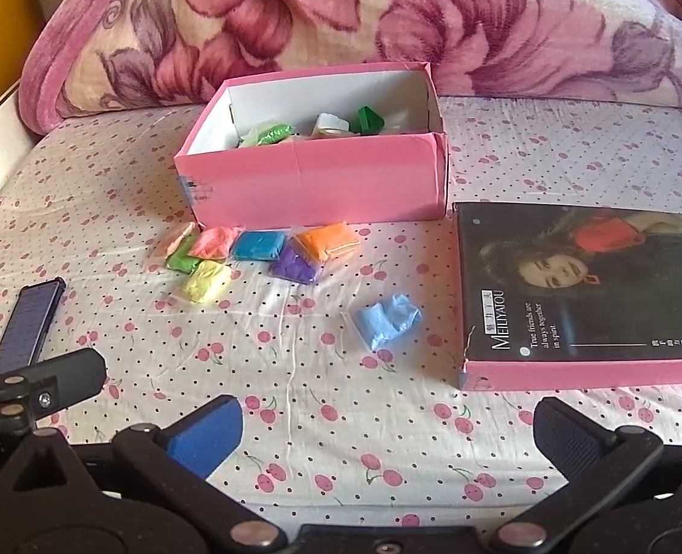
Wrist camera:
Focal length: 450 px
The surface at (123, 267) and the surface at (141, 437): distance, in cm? 46.6 cm.
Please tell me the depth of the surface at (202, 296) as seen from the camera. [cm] 43.4 cm.
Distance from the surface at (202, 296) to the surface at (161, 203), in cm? 21.8 cm.
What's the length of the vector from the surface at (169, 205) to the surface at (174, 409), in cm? 32.1 cm.
